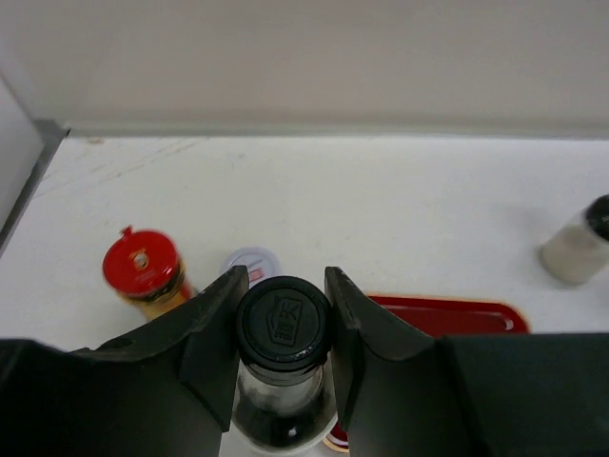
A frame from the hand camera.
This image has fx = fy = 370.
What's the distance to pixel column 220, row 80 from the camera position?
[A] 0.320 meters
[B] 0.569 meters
B
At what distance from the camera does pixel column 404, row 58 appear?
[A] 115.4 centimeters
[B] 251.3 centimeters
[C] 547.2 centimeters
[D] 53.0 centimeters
D
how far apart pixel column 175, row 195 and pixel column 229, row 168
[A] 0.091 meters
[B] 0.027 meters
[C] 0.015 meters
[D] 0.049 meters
A
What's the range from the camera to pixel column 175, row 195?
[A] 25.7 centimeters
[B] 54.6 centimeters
B
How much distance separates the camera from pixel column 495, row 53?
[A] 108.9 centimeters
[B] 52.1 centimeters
B
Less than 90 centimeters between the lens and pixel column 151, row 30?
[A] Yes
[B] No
A
